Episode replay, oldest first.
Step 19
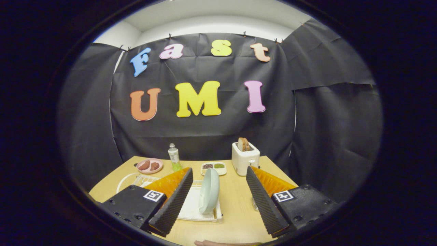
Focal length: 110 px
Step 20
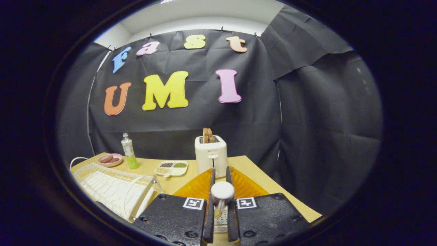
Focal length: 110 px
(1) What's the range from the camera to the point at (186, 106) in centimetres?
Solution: 71.8 cm.
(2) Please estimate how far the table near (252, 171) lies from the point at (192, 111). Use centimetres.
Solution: 56.1 cm.
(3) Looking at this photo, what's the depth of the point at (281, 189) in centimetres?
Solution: 27.0 cm.
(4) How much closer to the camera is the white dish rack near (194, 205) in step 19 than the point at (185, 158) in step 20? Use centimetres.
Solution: 38.2 cm.
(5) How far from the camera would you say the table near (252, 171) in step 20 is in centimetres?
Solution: 45.0 cm.
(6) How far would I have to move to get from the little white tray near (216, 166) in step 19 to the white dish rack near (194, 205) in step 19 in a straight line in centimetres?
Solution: 36.9 cm.
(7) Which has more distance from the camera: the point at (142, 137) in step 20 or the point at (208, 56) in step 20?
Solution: The point at (208, 56) in step 20.
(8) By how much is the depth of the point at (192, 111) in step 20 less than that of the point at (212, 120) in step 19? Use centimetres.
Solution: 14.8 cm.
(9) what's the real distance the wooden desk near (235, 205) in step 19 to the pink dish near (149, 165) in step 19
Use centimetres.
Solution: 62.0 cm.
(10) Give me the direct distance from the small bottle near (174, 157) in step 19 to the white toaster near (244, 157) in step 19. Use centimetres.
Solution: 40.5 cm.
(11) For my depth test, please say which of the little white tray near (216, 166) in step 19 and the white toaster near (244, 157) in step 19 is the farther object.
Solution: The little white tray.
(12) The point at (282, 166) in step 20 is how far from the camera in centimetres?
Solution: 73.4 cm.
